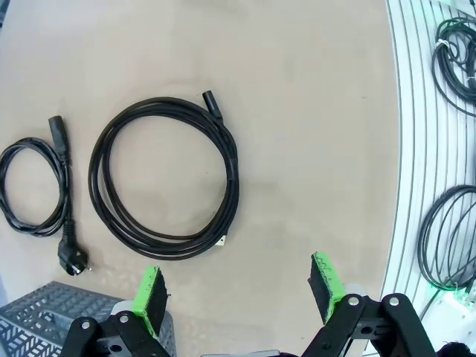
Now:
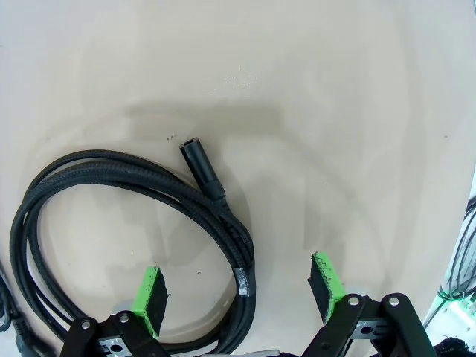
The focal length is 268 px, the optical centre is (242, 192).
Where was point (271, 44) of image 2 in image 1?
[246, 53]
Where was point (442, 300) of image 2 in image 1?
[436, 289]
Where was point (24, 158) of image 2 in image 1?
[113, 105]
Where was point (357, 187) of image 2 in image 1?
[298, 125]
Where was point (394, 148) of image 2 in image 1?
[320, 103]
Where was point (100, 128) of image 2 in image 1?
[161, 91]
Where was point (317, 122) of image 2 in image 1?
[271, 89]
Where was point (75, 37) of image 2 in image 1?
[152, 47]
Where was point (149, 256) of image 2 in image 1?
[177, 162]
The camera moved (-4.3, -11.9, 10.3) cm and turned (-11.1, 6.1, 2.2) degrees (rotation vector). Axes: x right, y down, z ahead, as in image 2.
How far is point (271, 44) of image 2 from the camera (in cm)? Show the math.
Same point in image 1: (246, 53)
Lens distortion: too large to triangulate
Depth ≈ 12.2 cm
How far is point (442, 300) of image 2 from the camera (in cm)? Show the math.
Same point in image 1: (436, 289)
Lens distortion: too large to triangulate
Depth ≈ 40.2 cm
